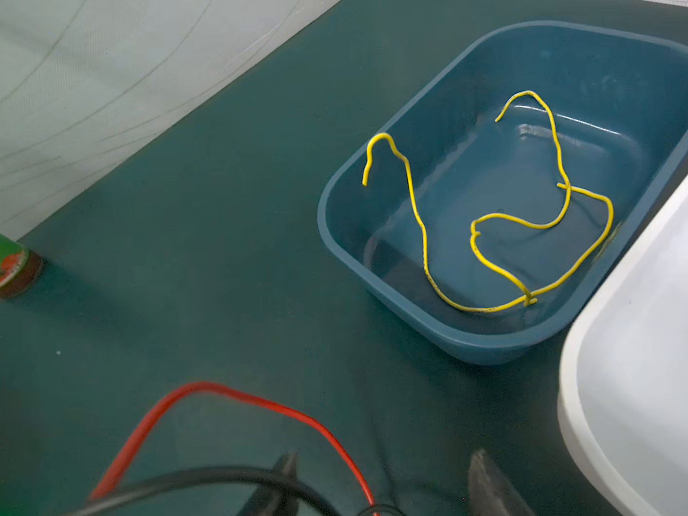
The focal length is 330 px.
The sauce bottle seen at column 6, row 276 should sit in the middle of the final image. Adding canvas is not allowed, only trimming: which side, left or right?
right
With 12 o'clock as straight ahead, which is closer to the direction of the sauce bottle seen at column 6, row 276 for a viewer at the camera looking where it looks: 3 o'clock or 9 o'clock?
9 o'clock
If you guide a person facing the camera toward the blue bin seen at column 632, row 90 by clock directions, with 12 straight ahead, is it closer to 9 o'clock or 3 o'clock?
9 o'clock
